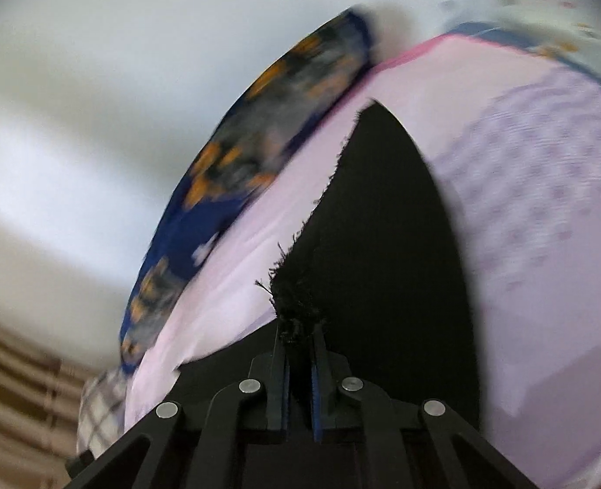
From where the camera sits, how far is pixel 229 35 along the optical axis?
383mm

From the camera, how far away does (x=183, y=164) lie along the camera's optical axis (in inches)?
21.38

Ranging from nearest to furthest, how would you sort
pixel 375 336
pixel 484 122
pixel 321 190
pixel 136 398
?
pixel 375 336 → pixel 484 122 → pixel 321 190 → pixel 136 398

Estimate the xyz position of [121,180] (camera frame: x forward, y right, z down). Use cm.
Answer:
(51.1, -40.8, -15.5)

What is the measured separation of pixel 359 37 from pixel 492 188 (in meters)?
0.343

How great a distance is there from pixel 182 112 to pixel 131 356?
68.6cm

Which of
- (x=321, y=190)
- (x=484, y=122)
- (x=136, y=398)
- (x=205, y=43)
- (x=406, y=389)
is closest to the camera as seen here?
(x=406, y=389)

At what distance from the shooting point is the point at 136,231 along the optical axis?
24.19 inches

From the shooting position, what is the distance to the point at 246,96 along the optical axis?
392mm

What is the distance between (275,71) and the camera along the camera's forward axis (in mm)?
371

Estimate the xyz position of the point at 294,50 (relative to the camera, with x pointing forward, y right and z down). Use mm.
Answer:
(362, -8, -321)

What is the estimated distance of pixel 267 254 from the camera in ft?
1.176

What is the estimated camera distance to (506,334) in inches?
5.03

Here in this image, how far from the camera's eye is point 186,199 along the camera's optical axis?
458 mm

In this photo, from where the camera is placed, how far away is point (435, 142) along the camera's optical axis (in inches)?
8.84

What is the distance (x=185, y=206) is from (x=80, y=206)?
1.095 feet

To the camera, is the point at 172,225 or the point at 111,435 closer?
the point at 172,225

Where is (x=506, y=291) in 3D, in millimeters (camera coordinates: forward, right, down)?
(138, 137, 28)

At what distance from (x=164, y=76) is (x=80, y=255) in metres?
0.544

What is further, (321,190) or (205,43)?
(205,43)

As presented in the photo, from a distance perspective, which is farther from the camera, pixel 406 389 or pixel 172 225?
pixel 172 225

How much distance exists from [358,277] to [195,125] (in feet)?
1.633

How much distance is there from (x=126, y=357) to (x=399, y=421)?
0.878 meters
